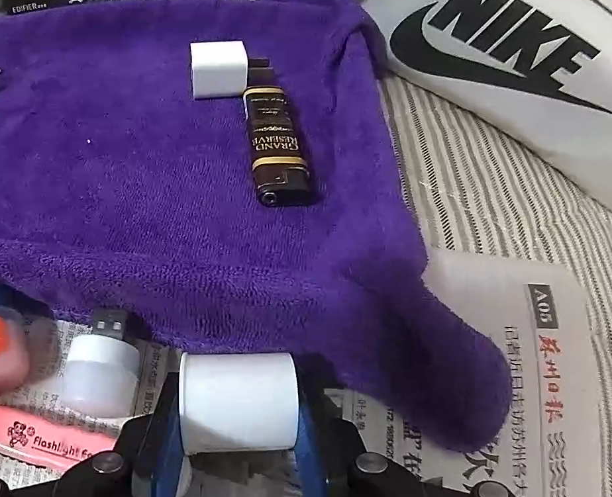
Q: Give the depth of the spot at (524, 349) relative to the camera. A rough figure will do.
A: 14cm.
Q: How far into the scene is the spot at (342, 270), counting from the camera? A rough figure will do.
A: 12cm.
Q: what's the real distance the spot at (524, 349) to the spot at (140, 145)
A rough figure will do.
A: 19cm.
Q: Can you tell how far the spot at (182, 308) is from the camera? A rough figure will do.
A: 11cm.
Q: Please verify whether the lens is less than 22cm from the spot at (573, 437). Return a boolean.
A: True
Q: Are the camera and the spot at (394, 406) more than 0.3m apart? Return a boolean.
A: False
